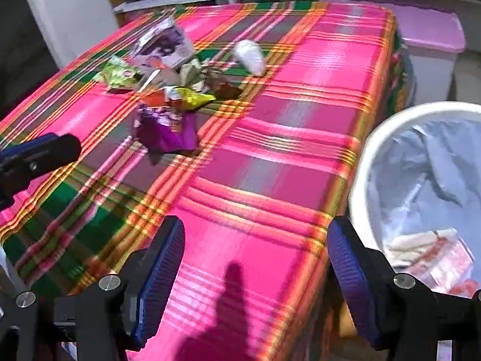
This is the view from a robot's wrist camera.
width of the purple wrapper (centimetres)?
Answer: Close to 3.8 cm.
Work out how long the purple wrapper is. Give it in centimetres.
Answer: Best guess, 5.5 cm.
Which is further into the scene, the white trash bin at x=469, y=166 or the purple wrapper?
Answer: Looks like the white trash bin.
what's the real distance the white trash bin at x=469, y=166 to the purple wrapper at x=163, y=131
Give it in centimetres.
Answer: Around 32.6 cm.
